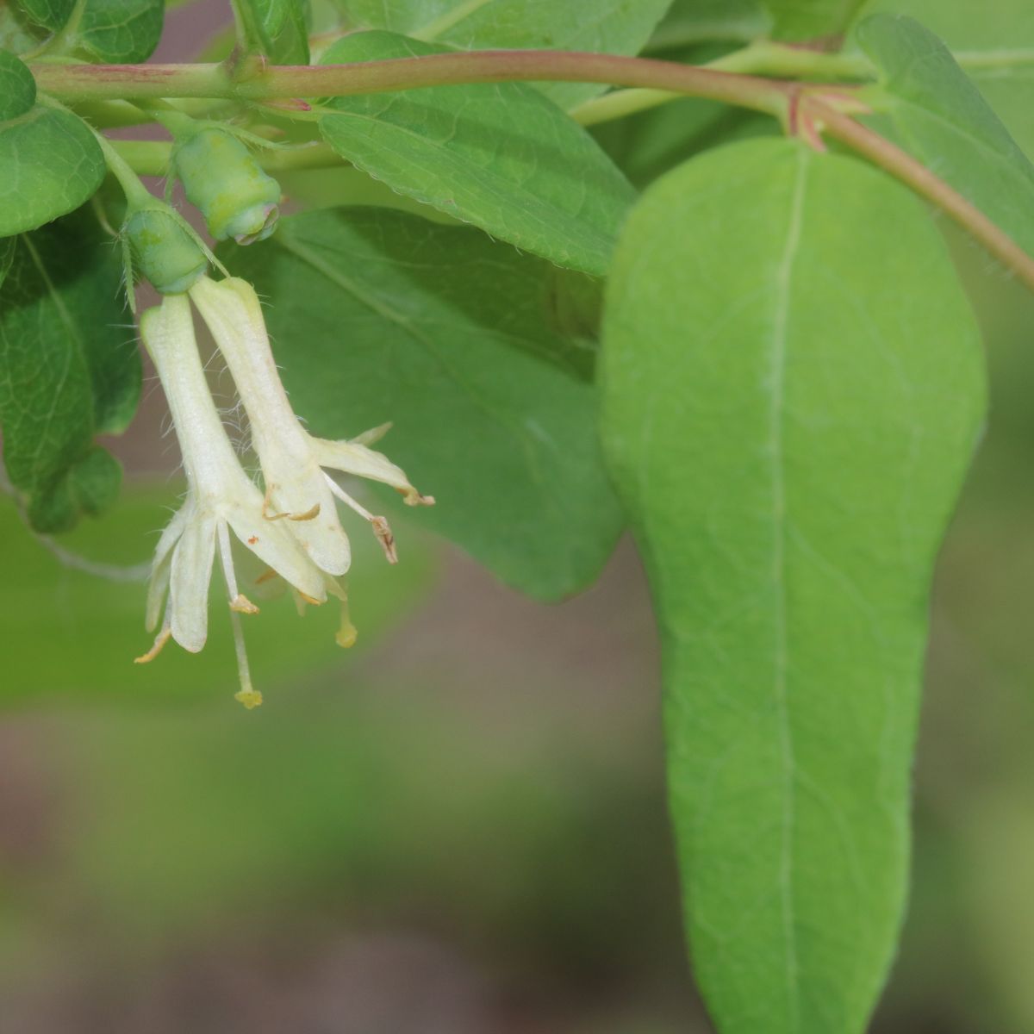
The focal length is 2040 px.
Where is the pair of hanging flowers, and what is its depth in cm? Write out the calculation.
Pixel: (198, 424)
Edge pixels: (182, 114), (260, 701)
Apparent span = √((260 - 182)² + (701 - 114)²) = 592 px
Real span ≈ 2.4 cm
Depth = focal length · real span / apparent span = 2040 · 2.4 / 592 = 8.3 cm
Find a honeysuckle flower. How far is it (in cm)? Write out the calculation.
Pixel: (212, 508)
Edge pixels: (165, 298), (255, 704)
Apparent span = √((255 - 165)² + (704 - 298)²) = 416 px
Real span ≈ 1.7 cm
Depth = focal length · real span / apparent span = 2040 · 1.7 / 416 = 8.3 cm
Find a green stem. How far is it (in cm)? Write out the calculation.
Pixel: (404, 77)
Edge pixels: (37, 77), (787, 87)
Apparent span = √((787 - 37)² + (87 - 77)²) = 750 px
Real span ≈ 2.9 cm
Depth = focal length · real span / apparent span = 2040 · 2.9 / 750 = 7.9 cm
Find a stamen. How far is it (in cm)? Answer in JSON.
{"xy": [243, 667], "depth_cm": 8.8}
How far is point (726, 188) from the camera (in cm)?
7.4
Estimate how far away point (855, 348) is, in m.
0.072
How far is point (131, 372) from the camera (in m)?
0.101
